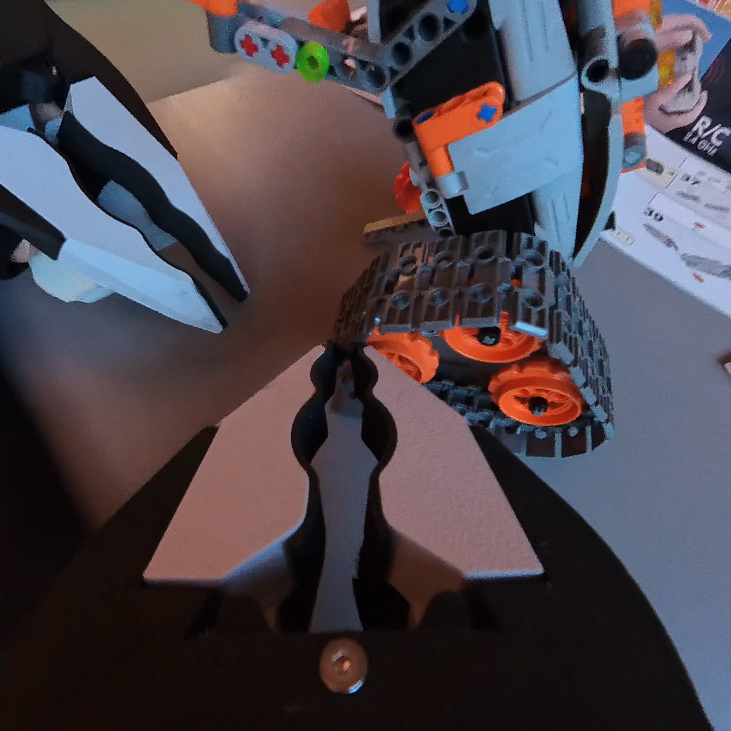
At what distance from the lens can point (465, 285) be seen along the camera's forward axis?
120 mm

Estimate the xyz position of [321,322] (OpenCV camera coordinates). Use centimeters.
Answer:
(-2.4, -2.1, 20.8)

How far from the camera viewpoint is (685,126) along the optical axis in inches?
11.95

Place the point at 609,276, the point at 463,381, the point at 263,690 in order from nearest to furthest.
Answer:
the point at 263,690 < the point at 463,381 < the point at 609,276

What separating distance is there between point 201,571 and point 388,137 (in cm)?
29.6

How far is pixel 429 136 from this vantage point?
0.112 metres

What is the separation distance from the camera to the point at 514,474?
0.272ft

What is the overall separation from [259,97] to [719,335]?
1.074ft

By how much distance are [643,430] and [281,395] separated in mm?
180

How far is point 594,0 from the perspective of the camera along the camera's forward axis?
0.098m

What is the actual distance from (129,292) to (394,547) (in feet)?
0.478

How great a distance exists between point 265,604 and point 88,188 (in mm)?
196

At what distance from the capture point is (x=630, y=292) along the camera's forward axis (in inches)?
9.37

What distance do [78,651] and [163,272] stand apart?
138mm

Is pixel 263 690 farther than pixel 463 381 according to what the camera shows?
No

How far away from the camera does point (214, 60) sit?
12.29 inches

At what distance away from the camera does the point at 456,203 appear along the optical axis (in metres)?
0.139

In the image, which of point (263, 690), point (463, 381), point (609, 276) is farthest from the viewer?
point (609, 276)

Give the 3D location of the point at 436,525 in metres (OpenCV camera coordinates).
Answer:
(0.012, 0.029, 0.071)

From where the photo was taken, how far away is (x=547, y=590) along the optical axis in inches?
2.43

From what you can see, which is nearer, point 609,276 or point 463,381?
point 463,381

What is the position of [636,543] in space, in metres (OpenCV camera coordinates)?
(0.112, 0.075, 0.170)
